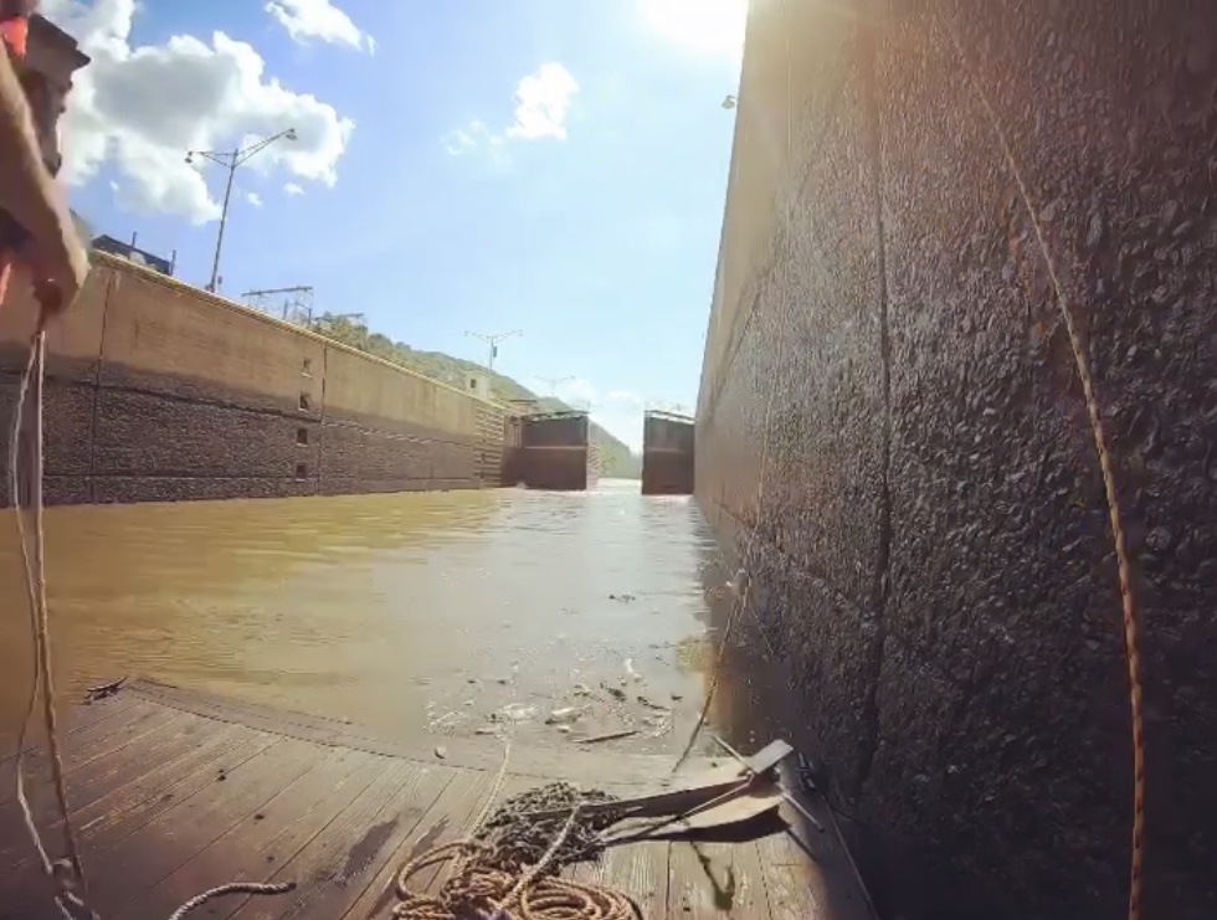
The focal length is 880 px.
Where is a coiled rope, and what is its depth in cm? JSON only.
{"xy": [504, 877], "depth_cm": 181.8}
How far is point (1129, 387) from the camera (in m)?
1.110
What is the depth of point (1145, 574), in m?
1.077
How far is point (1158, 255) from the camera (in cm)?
107.4
